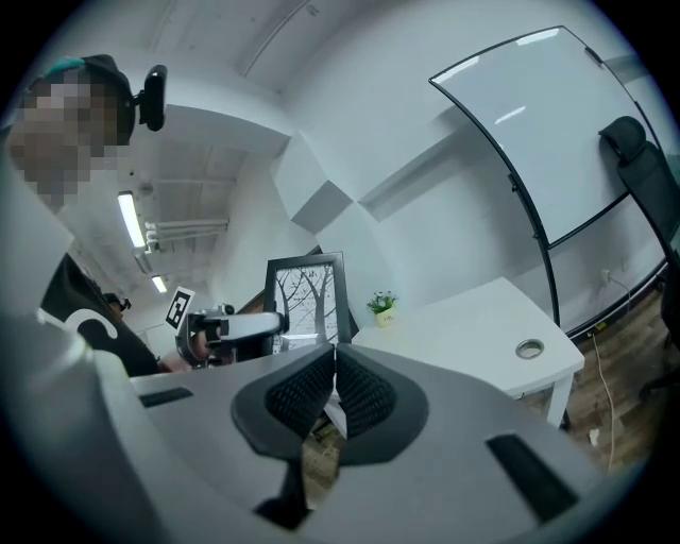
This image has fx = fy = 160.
From this vantage point, how far off is pixel column 296, row 317? Measure in cm. Use a full sentence.
Seen from the camera, pixel column 296, row 317 lies at a depth of 18.2 centimeters.

From this vantage point, how far off is pixel column 315, row 153? Measure in cm. Use a full sentence.
Seen from the camera, pixel column 315, row 153 lies at a depth of 83.7 centimeters.

From this vantage point, how far off is pixel column 486, row 230? Measure in cm. Use a full sentence.
Seen from the camera, pixel column 486, row 230 lies at a depth of 67.4 centimeters.

